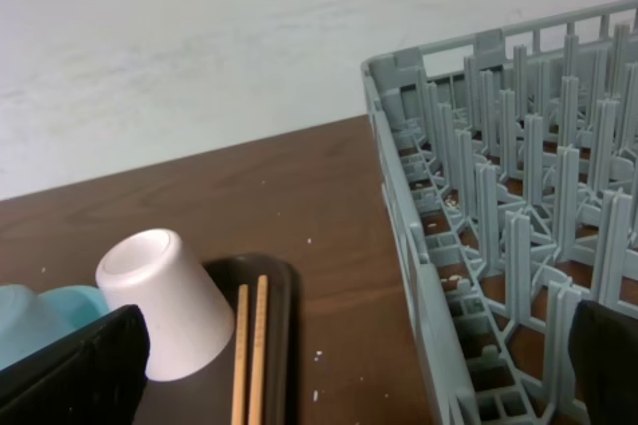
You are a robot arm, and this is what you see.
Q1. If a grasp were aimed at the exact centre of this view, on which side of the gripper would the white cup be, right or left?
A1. left

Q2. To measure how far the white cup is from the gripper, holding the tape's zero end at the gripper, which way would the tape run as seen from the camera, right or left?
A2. left

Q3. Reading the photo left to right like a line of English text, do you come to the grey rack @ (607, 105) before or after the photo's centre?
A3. after

